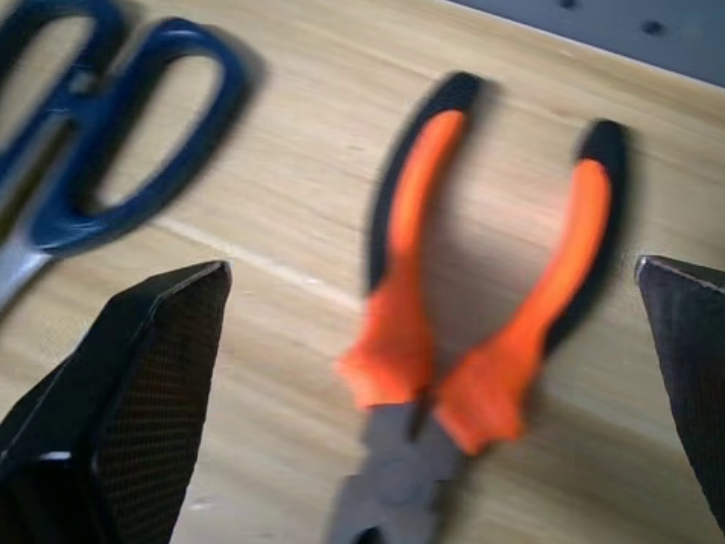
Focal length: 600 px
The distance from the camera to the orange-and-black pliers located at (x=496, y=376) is 136mm.
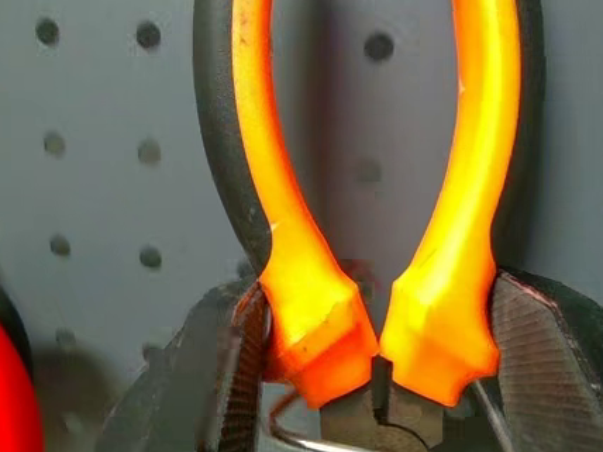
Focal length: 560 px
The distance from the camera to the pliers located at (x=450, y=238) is 87mm.
